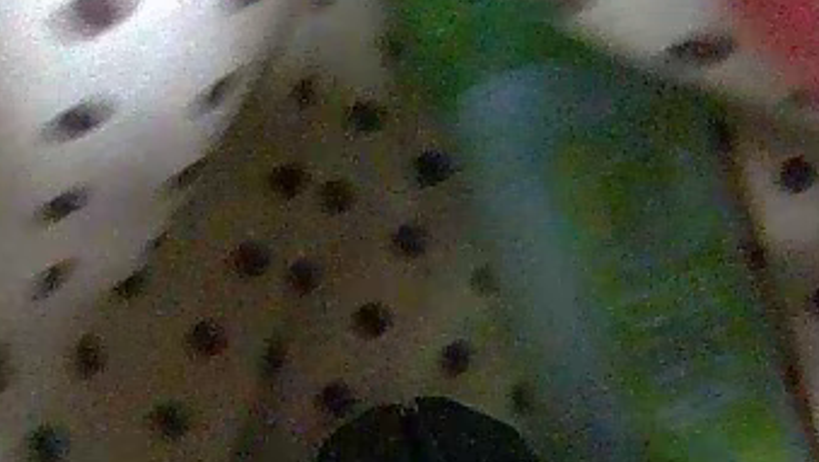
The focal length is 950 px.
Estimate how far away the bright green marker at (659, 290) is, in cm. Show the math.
Real span: about 2.8 cm
Opposite edges: (512, 343), (767, 252)
Span in pixels = sqrt((767 - 512)^2 + (343 - 252)^2) = 271 px
Depth = focal length * real span / span in pixels = 950 * 2.8 / 271 = 9.8 cm
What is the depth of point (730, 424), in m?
0.093
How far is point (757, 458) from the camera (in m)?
0.092
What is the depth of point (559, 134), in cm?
9.3
